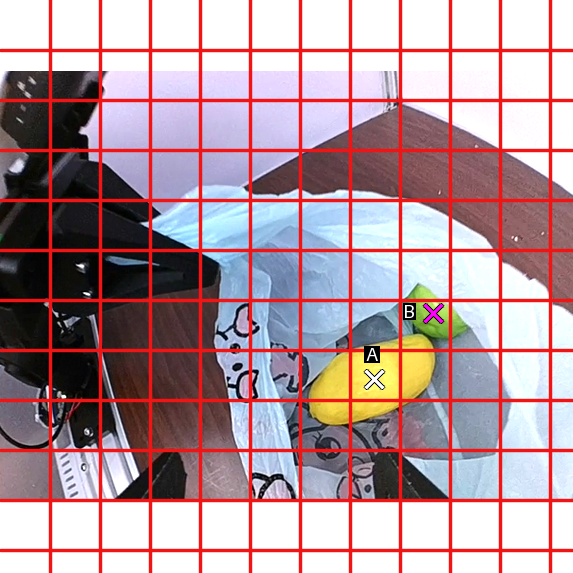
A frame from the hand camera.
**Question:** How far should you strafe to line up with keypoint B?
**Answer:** 0.131 m right

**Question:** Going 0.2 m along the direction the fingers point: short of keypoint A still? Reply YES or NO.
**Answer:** NO

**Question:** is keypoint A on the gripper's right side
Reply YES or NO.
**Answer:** YES

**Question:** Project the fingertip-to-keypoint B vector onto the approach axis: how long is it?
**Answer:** Around 0.159 m

